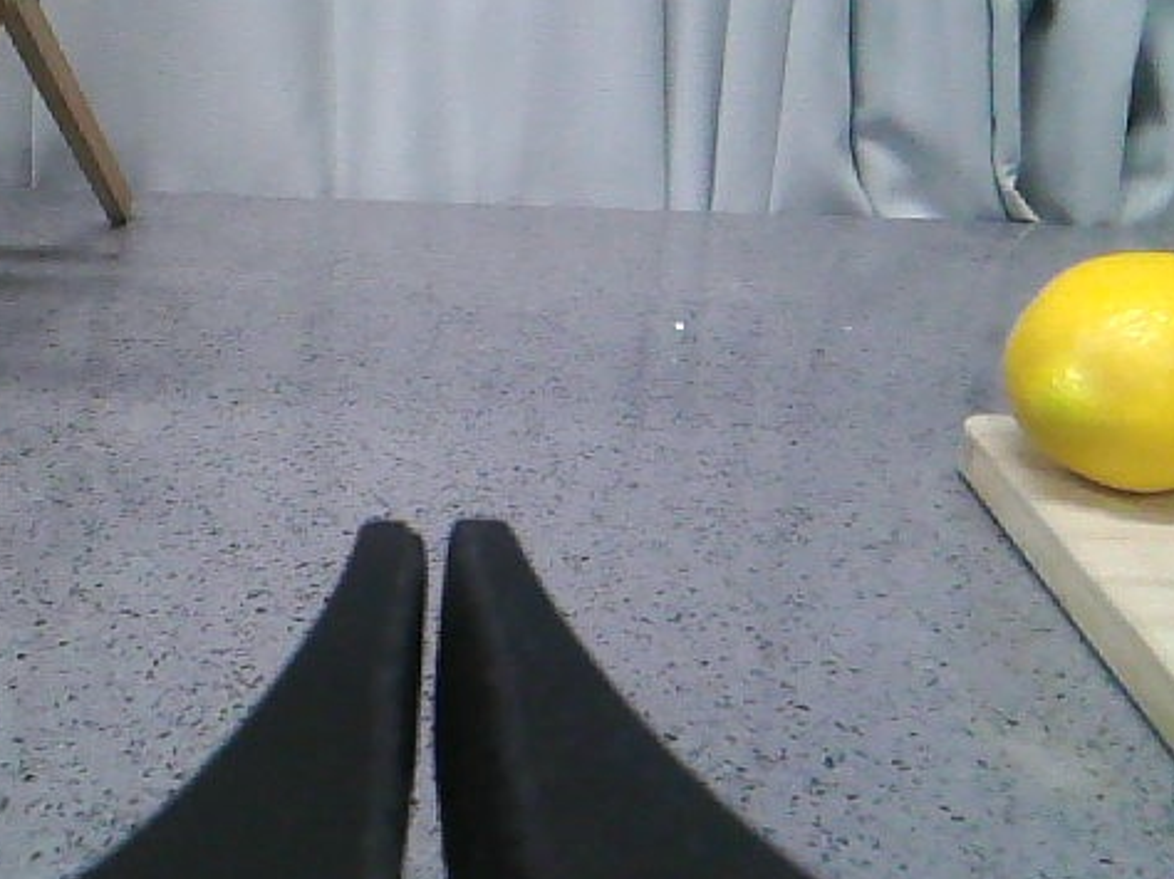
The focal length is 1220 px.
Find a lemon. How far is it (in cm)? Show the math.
Position in the image: (1115, 357)
Endpoints: (1115, 253), (1115, 486)
Size in pixels = 486 - 253 = 233 px
True size ≈ 6.4 cm
Depth = focal length · true size / size in pixels = 1220 · 6.4 / 233 = 33.5 cm
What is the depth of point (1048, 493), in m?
0.341
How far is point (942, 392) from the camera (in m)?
0.457
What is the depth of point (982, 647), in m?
0.302
